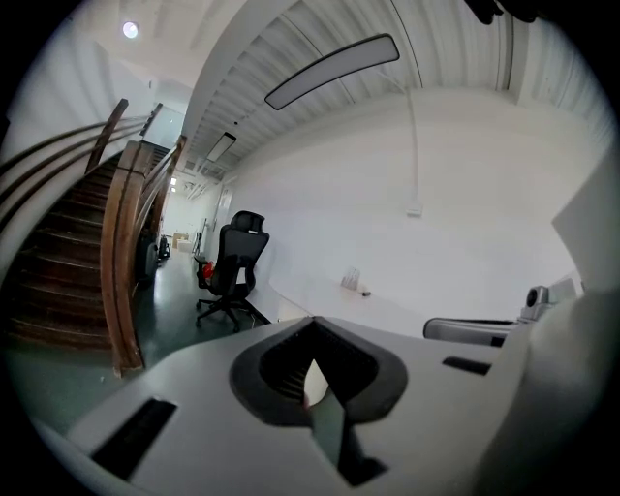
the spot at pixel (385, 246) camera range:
86 centimetres
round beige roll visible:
No
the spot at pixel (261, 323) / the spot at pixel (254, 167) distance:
246 centimetres
